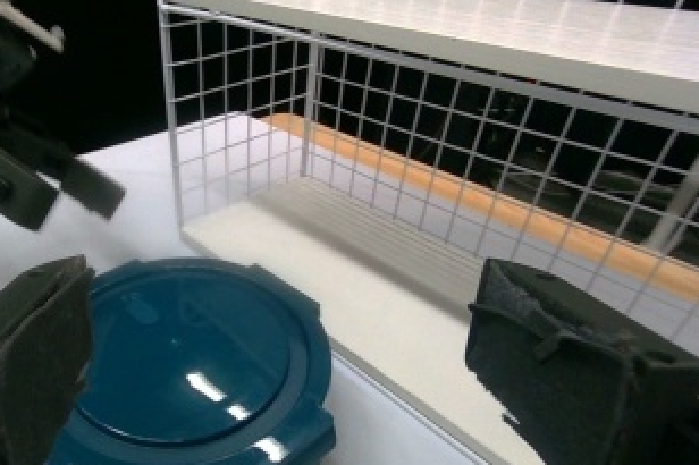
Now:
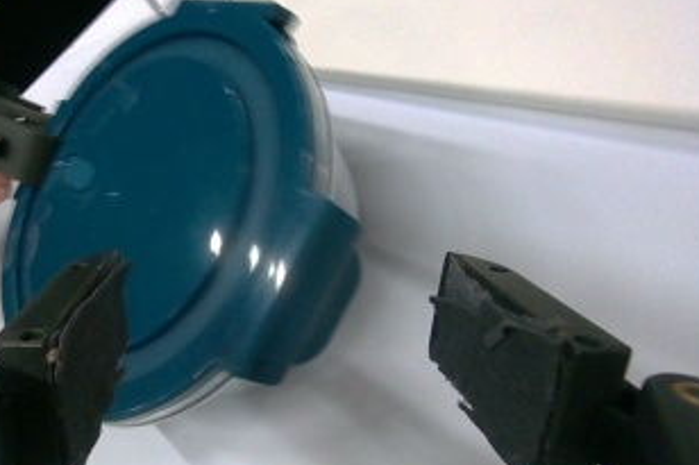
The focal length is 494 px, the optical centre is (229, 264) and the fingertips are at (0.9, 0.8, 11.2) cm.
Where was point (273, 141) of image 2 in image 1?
[302, 372]
